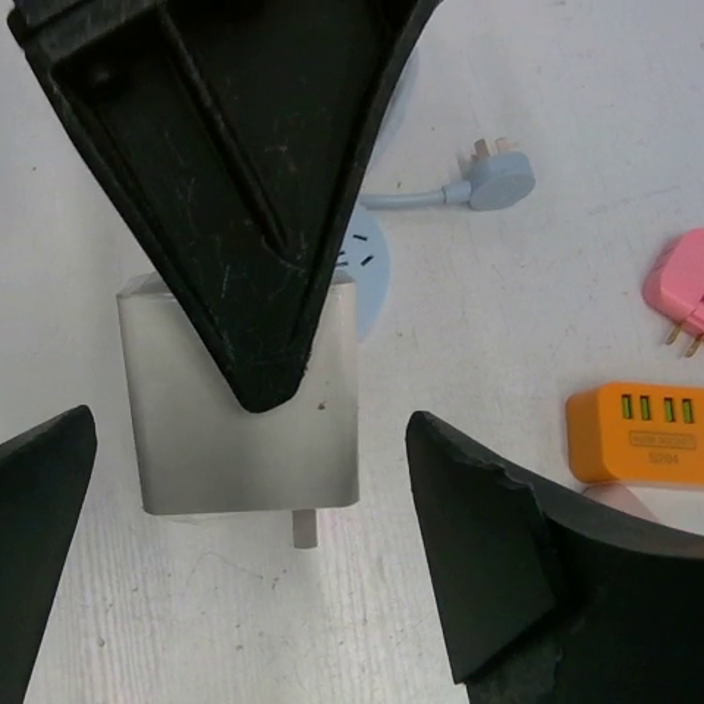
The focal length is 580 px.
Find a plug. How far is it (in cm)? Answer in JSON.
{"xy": [694, 279], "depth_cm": 32.1}
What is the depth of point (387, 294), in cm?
32.8
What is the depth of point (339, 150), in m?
0.108
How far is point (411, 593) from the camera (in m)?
0.286
